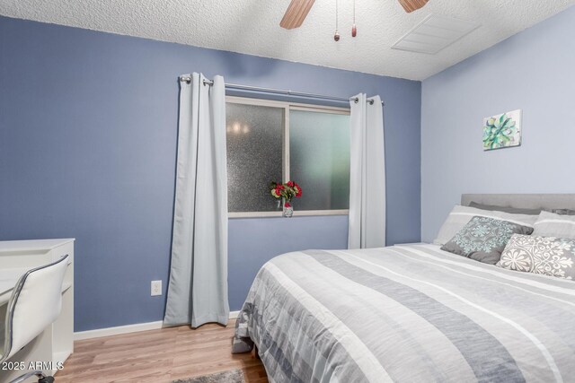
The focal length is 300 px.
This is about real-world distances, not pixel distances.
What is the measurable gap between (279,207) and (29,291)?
7.01 ft

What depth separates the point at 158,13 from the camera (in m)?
2.23

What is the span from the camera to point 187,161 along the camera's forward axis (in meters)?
2.67

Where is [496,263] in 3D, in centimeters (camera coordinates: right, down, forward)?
(132, 45, 191)

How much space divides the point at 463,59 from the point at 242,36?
216 cm

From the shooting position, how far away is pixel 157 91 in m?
2.64

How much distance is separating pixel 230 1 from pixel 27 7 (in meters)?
1.47

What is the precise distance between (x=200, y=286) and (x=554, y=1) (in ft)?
11.2

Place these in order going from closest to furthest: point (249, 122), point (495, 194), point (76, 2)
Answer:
point (76, 2) < point (495, 194) < point (249, 122)

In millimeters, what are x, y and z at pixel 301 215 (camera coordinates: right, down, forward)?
(144, 251, 3125)

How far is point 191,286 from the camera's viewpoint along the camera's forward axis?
2.68 meters

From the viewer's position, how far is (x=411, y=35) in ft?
8.19

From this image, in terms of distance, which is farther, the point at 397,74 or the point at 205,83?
the point at 397,74

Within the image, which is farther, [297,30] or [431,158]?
[431,158]

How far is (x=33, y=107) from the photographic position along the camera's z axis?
2.35 m

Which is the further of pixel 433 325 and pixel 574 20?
pixel 574 20

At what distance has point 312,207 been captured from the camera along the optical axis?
3.38 meters

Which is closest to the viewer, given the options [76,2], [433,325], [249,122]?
[433,325]

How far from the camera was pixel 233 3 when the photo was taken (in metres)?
2.12

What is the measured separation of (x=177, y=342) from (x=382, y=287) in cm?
180

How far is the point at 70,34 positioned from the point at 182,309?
8.02 feet

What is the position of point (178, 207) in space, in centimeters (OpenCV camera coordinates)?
(-95, 14, 264)

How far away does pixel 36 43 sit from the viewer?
2.35 metres
